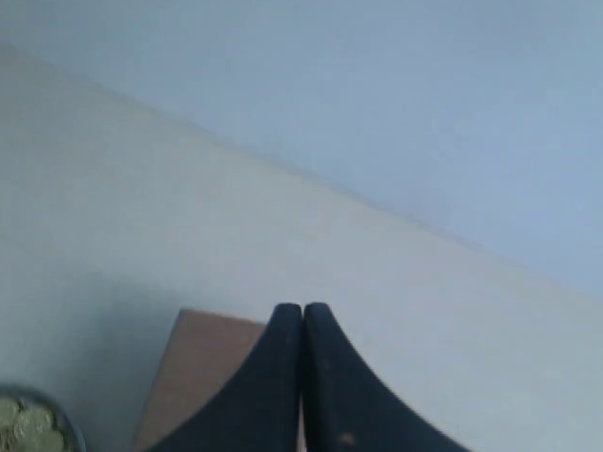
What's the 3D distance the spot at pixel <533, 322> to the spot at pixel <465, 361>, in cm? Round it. Approximately 11 cm.
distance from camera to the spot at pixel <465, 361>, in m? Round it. Approximately 0.56 m.
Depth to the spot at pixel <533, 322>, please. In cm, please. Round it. Approximately 60 cm.
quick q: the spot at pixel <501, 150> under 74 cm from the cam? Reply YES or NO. YES.
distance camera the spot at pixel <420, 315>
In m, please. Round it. Approximately 0.59 m.
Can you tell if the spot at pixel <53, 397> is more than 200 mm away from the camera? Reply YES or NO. YES.
